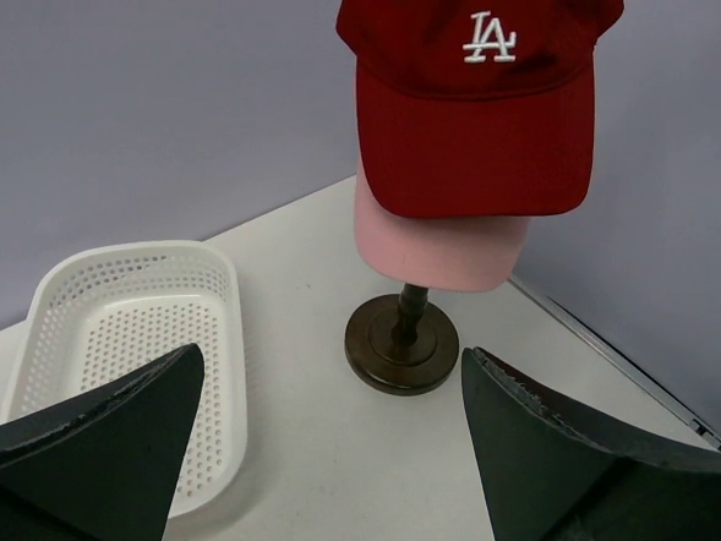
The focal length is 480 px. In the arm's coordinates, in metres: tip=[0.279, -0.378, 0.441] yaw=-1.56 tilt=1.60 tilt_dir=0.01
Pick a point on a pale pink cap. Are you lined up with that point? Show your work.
Pale pink cap: pixel (443, 253)
Going straight down, the gripper lands: below the image
Gap right in the image ~ 0.074 m
Gap up in the image ~ 0.157 m
Image right, in the arm's axes = (cos(yaw), sin(yaw)) = (cos(-1.56), sin(-1.56)) = (0.011, -1.000)
Image up, in the arm's axes = (-sin(yaw), cos(yaw)) = (1.000, 0.011)
Move = gap right * image right + gap up * image up = 0.074 * (0.011, -1.000) + 0.157 * (1.000, 0.011) = (0.158, -0.072) m
Target = tip + move = (0.279, -0.378) + (0.158, -0.072) = (0.437, -0.450) m
Distance to move = sqrt(0.158**2 + (-0.072)**2) = 0.174 m
Lined up (within 0.02 m)? 0.174 >= 0.02, so no
